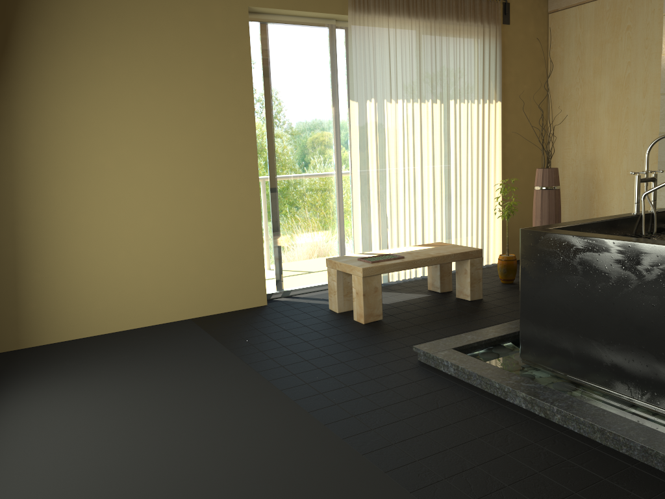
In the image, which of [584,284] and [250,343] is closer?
[584,284]

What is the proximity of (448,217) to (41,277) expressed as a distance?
349 centimetres

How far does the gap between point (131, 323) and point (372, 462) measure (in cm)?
253

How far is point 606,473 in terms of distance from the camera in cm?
206

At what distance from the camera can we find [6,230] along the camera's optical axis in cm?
371

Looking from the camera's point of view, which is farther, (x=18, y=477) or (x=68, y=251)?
(x=68, y=251)

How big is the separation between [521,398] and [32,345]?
3.12 m

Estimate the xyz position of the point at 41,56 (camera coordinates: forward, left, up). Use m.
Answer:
(3.70, 1.87, 1.18)

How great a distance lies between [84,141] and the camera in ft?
12.7

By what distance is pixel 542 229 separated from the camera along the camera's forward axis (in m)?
2.93

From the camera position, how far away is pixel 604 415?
2.33m

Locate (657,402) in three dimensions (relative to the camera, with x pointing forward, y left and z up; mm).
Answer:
(2450, -1383, -688)

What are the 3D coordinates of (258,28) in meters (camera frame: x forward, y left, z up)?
(4.57, 0.59, 1.69)

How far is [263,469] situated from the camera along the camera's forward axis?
7.22ft

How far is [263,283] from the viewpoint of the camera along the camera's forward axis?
15.2ft

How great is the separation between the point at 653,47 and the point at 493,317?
293cm

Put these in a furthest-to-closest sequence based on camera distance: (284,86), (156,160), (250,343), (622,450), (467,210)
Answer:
1. (467,210)
2. (284,86)
3. (156,160)
4. (250,343)
5. (622,450)

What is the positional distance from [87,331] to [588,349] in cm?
319

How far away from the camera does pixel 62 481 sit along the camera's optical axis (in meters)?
2.18

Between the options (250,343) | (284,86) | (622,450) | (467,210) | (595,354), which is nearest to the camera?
(622,450)

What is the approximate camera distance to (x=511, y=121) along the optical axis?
19.0 ft

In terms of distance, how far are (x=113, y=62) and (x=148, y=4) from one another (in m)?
0.48

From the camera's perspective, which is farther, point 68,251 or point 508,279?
point 508,279
